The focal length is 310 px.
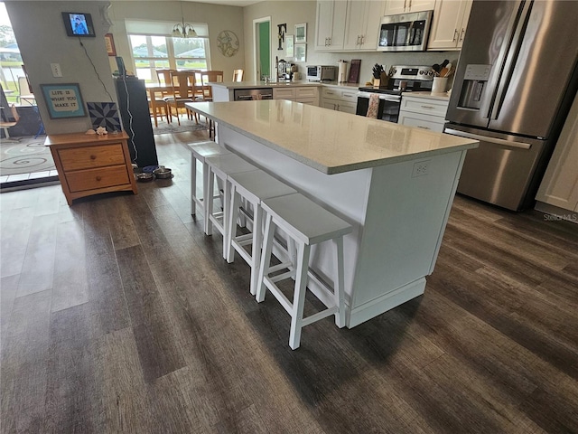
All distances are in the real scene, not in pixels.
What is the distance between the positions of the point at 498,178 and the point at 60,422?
3.53m

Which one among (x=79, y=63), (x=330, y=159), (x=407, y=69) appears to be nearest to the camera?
(x=330, y=159)

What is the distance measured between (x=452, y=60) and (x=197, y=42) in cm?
642

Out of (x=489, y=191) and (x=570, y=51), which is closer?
(x=570, y=51)

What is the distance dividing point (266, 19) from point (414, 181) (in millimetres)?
7159

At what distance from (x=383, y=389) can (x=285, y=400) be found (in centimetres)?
42

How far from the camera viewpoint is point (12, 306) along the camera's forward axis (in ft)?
5.68

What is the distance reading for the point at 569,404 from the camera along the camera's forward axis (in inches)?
50.8

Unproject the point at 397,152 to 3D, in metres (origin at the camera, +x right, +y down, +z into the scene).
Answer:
(0.44, -0.26, 1.26)

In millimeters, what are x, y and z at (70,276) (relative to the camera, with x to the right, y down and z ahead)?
(-1377, 373, 1962)

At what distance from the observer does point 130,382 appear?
1.33 metres

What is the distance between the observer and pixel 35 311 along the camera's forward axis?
1.70 meters

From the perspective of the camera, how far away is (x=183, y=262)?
2.12 m

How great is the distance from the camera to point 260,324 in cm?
165

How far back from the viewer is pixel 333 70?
17.2 feet

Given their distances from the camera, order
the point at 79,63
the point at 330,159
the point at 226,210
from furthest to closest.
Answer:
the point at 79,63 → the point at 226,210 → the point at 330,159

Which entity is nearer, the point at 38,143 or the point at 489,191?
the point at 489,191

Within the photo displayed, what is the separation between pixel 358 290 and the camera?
1570mm

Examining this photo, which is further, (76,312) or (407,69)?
(407,69)

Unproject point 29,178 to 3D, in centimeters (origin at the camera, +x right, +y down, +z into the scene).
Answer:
(-275, -41, 330)

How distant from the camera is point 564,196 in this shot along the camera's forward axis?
108 inches

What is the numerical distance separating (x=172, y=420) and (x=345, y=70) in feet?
16.9

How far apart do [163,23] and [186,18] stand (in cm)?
54
